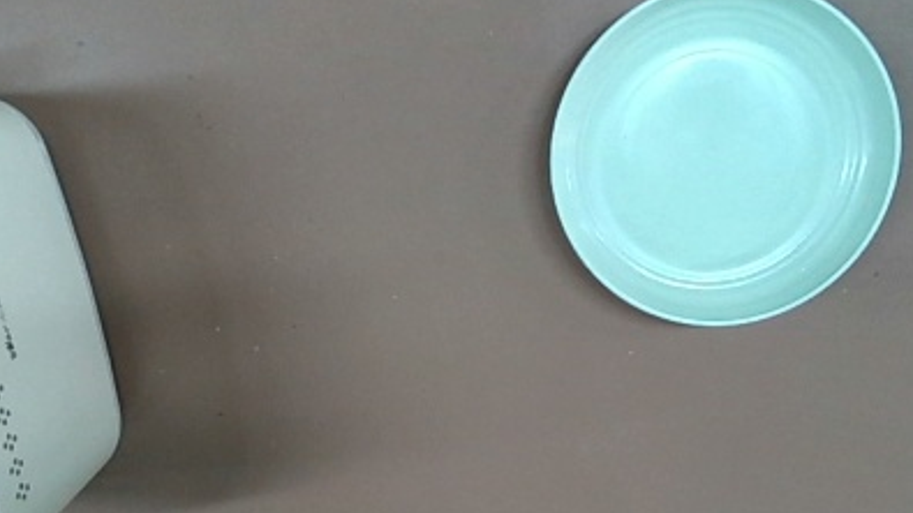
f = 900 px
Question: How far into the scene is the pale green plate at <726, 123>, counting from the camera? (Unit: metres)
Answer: 0.523 m

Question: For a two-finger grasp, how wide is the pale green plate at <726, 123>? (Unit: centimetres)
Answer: 19.9 cm

